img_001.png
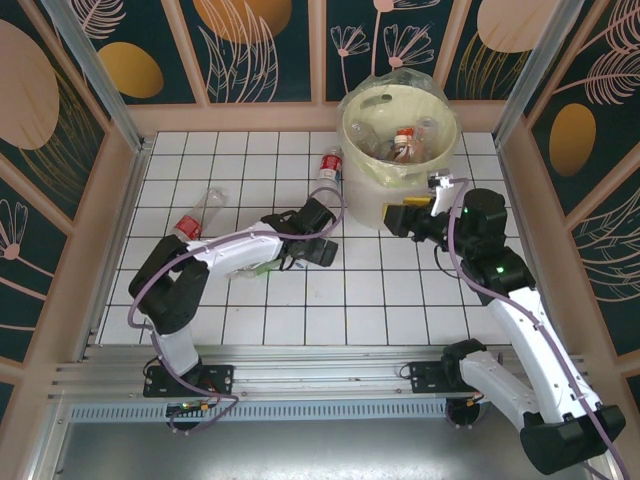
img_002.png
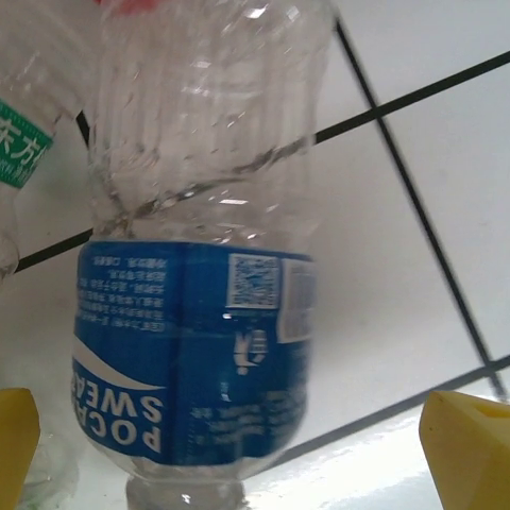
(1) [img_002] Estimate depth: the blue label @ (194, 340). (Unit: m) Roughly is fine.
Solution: It's 0.09 m away.
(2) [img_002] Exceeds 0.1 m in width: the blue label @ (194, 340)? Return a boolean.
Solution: False
